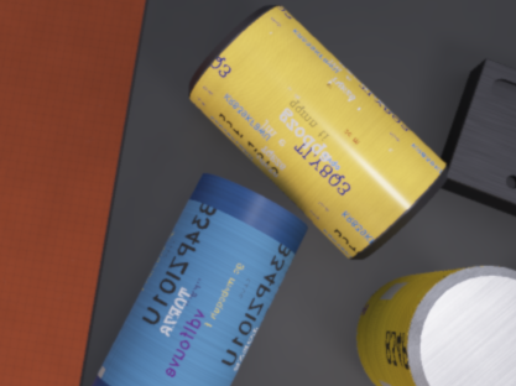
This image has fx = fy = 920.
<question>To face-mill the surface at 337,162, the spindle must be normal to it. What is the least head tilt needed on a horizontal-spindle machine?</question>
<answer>72°</answer>
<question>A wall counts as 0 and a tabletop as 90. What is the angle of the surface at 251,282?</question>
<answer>57°</answer>
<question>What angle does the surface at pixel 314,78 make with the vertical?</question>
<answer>70°</answer>
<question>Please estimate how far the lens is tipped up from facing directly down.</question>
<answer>8°</answer>
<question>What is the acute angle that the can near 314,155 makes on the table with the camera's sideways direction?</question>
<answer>45°</answer>
